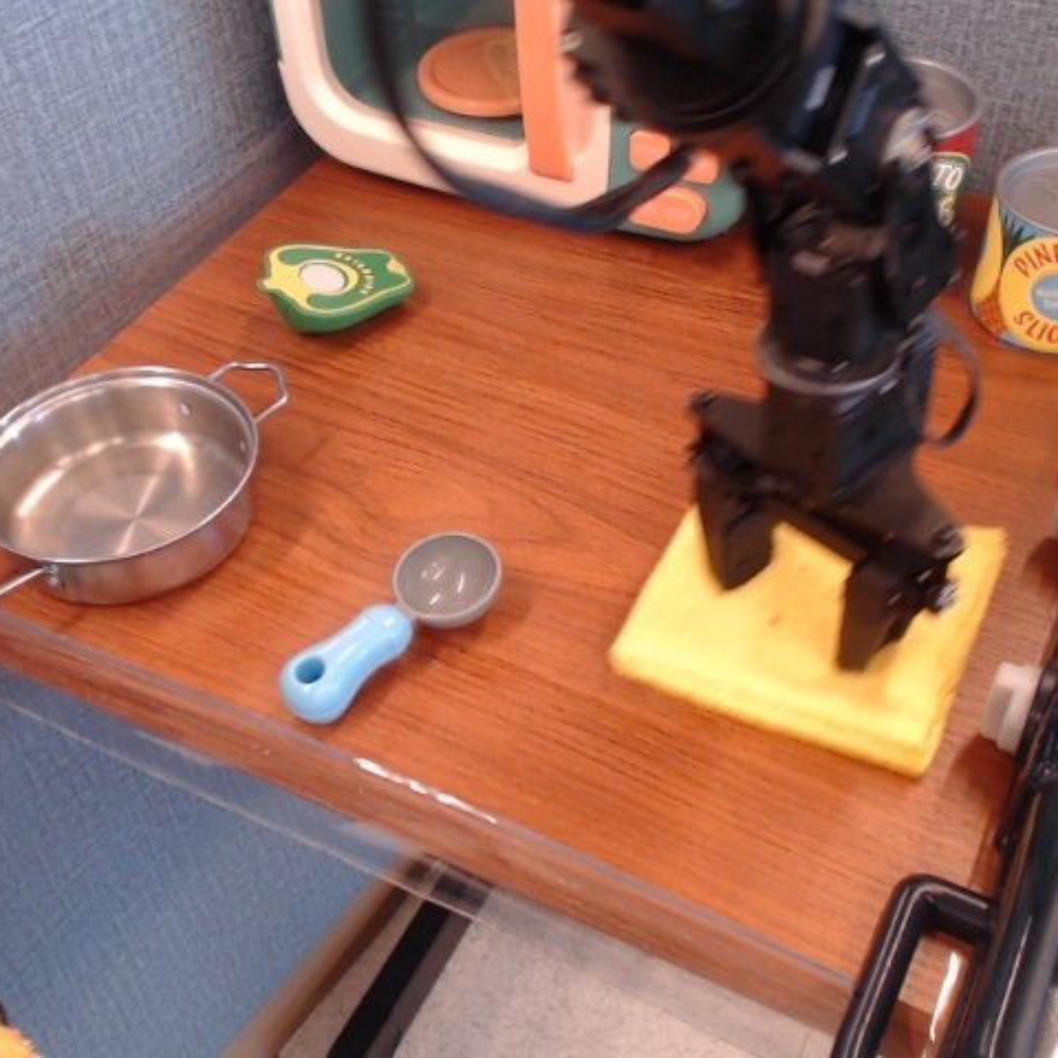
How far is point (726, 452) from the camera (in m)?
0.434
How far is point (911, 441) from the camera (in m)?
0.411
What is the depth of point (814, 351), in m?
0.367
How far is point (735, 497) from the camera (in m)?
0.433
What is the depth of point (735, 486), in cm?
43.1
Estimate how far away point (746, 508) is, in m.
0.443
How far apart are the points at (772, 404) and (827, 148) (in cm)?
11.3
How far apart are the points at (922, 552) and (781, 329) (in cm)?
8.0
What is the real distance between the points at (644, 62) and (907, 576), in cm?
19.3
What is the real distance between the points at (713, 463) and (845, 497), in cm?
5.3
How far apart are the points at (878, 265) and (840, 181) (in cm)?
6.0
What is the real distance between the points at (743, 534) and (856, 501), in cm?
6.3
